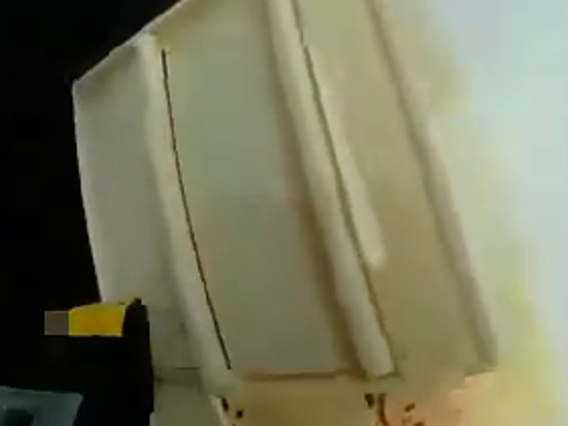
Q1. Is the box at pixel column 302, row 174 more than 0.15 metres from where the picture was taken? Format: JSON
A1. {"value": false}

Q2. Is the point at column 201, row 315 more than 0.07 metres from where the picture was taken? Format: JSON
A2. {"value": true}

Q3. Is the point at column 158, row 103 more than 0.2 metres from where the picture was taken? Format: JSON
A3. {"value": false}

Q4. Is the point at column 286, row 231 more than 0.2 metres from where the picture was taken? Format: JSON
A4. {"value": false}

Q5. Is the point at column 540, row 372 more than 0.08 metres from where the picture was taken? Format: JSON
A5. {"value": true}

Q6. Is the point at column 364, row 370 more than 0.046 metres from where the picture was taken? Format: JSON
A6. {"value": true}

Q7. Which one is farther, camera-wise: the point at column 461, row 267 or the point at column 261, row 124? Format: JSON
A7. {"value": "point at column 261, row 124"}

